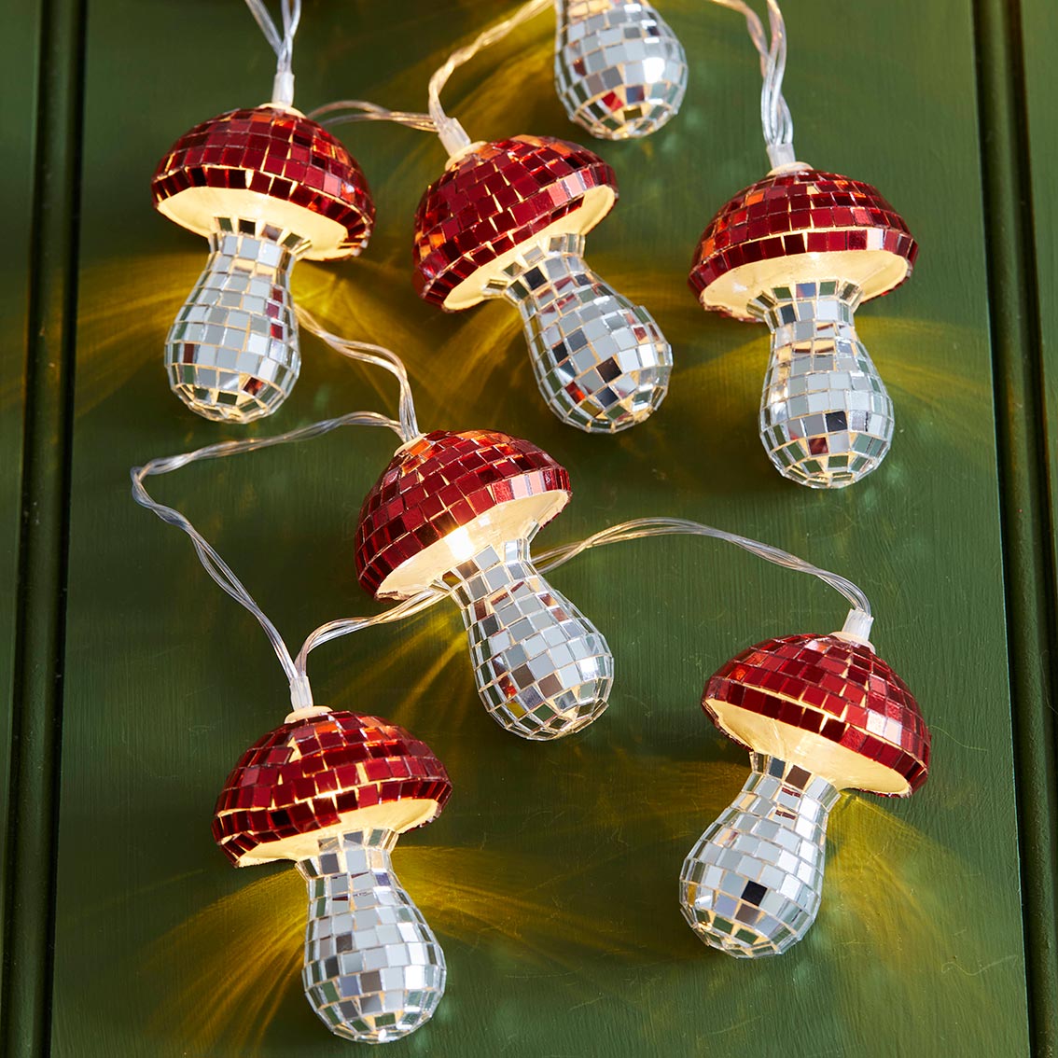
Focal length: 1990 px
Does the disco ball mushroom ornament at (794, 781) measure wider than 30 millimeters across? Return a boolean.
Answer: True
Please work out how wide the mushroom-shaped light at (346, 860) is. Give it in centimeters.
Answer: Maybe 4.6 centimeters.
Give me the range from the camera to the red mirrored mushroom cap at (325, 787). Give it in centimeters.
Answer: It's about 40.7 centimeters away.
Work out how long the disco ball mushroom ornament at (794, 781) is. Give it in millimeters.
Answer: That's around 70 millimeters.
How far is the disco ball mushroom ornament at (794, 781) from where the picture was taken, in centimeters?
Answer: Close to 42.0 centimeters.
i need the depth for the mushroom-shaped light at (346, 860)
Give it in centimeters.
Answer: 41.5 centimeters, roughly.
